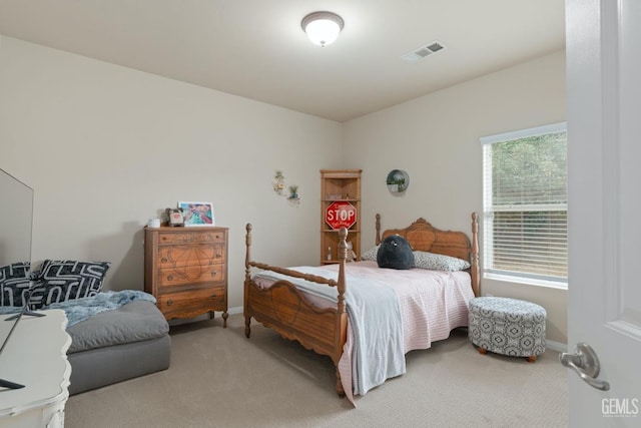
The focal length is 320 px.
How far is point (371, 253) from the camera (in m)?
4.277
